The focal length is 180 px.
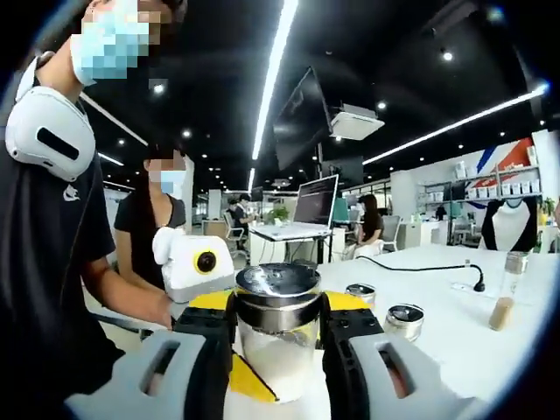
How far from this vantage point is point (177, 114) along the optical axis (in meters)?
2.992

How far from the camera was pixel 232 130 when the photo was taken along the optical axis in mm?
3910

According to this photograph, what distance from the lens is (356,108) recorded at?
8.413 ft

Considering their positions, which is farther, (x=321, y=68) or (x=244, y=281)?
(x=321, y=68)

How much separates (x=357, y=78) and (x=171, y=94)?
3062 mm

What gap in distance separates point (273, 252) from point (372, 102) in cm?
303.0

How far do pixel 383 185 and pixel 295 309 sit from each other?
239.32 inches

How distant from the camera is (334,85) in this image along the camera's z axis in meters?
2.341

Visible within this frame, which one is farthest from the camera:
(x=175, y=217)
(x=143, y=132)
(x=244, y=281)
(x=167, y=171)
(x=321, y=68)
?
(x=143, y=132)

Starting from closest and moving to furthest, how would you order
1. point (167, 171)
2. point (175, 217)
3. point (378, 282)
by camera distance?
point (378, 282) < point (167, 171) < point (175, 217)

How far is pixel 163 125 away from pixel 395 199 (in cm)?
651.3

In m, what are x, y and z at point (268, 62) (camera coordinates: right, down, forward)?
(-0.104, -1.602, 1.542)

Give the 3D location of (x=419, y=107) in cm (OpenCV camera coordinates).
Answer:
(266.7, -193.1, 229.8)

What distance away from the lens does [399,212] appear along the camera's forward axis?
464.0cm

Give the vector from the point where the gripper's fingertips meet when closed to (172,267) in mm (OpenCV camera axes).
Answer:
(-116, 2, 29)

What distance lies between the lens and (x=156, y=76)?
1822 mm

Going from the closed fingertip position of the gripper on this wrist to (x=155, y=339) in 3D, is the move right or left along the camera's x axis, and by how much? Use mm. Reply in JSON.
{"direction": "left", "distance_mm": 59}

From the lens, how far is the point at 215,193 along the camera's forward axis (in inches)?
251.01

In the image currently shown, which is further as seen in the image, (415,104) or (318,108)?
(415,104)

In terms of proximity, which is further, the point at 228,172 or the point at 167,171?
the point at 228,172

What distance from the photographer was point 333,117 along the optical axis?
2.739 metres

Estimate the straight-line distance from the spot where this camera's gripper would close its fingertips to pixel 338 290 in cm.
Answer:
34.4

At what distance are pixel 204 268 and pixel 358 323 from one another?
0.480 ft

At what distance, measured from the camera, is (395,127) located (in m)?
3.198

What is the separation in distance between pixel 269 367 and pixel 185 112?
3995 millimetres

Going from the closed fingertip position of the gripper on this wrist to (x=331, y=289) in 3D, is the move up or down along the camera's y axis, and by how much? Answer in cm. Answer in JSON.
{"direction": "down", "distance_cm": 14.6}

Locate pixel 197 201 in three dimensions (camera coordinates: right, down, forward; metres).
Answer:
(-2.799, -0.279, 6.016)
